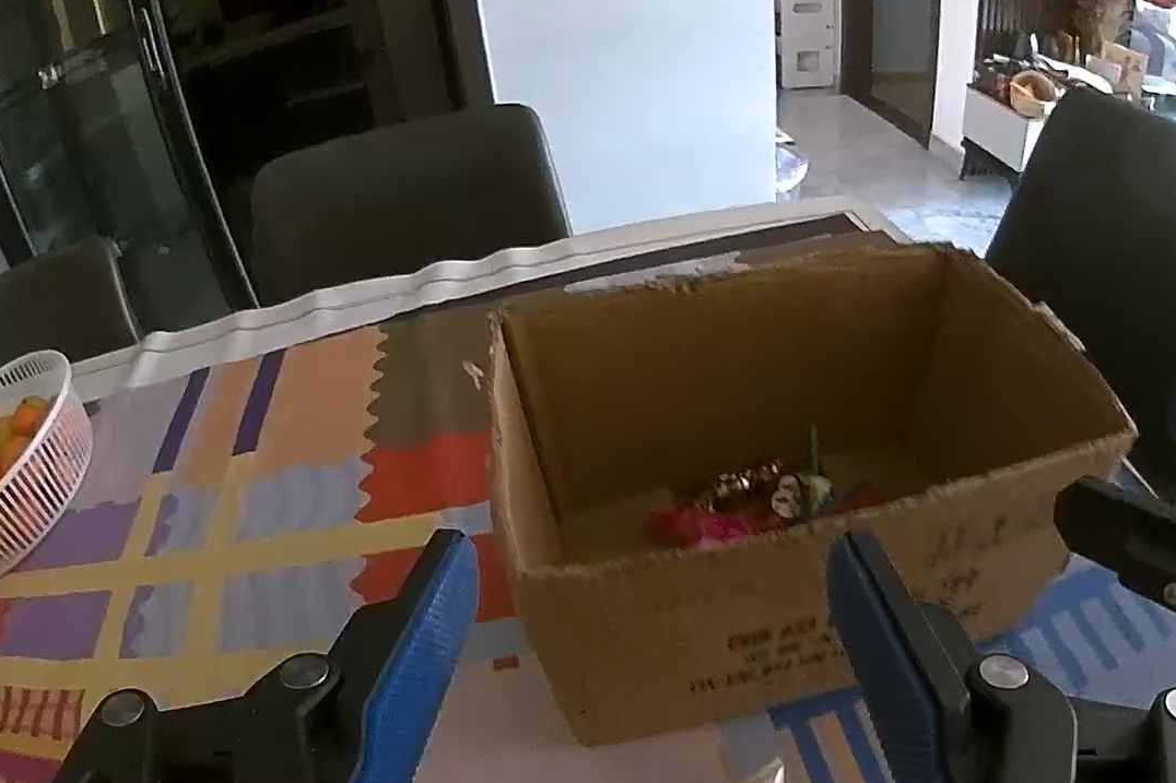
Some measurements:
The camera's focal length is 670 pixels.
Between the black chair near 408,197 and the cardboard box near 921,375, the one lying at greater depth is the black chair.
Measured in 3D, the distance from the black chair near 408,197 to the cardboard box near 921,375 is 58.4 centimetres.
